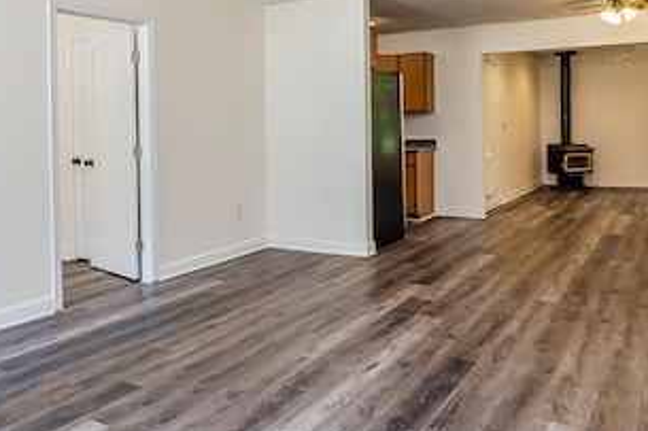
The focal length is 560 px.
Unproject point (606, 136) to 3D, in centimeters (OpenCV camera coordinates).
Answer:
(504, -144, 966)

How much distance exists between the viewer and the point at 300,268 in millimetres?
5048

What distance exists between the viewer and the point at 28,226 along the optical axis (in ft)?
12.6

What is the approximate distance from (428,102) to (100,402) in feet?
18.3

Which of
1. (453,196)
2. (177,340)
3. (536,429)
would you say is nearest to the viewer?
(536,429)

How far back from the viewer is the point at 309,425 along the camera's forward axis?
2521 mm

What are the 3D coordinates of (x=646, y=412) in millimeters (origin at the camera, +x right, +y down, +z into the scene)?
(1385, 820, 2493)

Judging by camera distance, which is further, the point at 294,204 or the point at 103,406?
the point at 294,204

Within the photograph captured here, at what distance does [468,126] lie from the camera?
719 centimetres

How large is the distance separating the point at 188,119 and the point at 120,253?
1.27m

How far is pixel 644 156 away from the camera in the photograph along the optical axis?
30.9ft

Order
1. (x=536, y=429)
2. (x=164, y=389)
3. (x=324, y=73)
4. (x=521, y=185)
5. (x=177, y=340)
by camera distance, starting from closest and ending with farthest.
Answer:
(x=536, y=429) → (x=164, y=389) → (x=177, y=340) → (x=324, y=73) → (x=521, y=185)

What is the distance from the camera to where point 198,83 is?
494 cm

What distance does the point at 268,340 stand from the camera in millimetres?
3460

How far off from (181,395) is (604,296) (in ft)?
9.63

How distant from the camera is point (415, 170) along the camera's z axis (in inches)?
286

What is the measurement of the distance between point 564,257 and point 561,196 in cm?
411

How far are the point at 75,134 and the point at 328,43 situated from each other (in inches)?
99.5

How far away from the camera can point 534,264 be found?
16.2ft

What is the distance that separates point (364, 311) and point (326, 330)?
0.41 m

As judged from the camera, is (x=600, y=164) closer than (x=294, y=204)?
No

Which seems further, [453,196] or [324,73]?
[453,196]

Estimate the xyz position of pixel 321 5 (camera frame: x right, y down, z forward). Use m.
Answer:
(-0.02, -2.09, 5.27)
